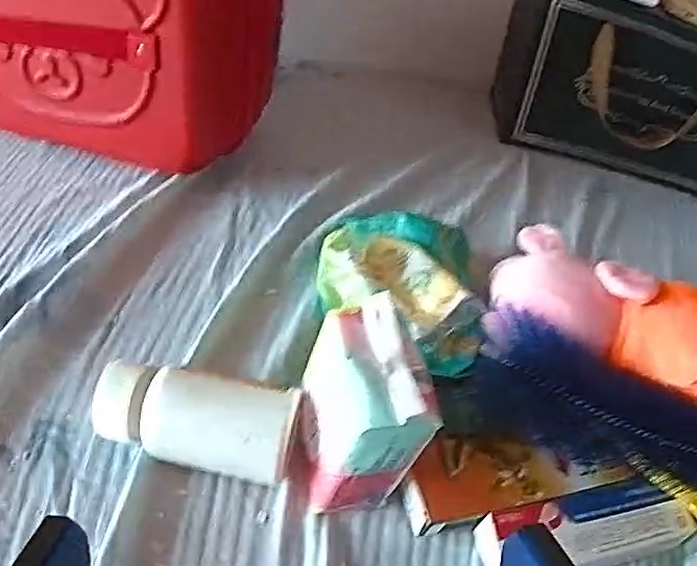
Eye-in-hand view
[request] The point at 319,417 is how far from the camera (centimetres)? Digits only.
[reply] 29
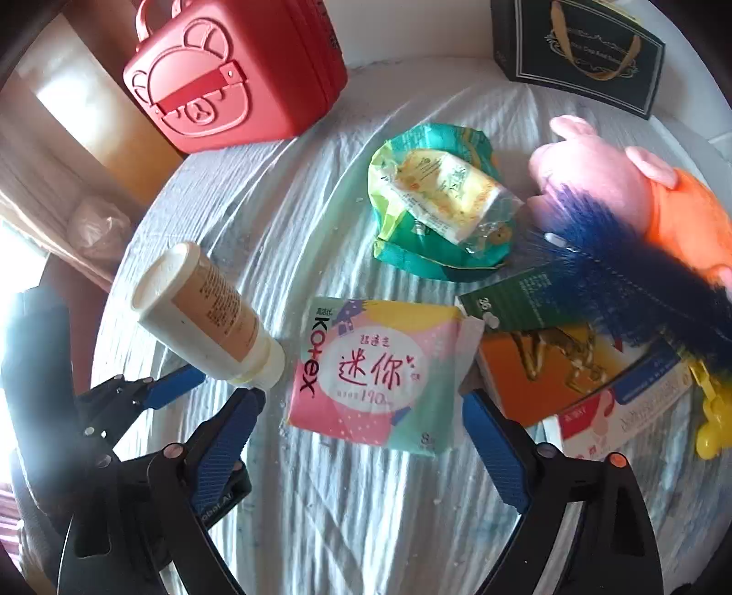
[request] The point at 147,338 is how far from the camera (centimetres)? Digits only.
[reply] 24
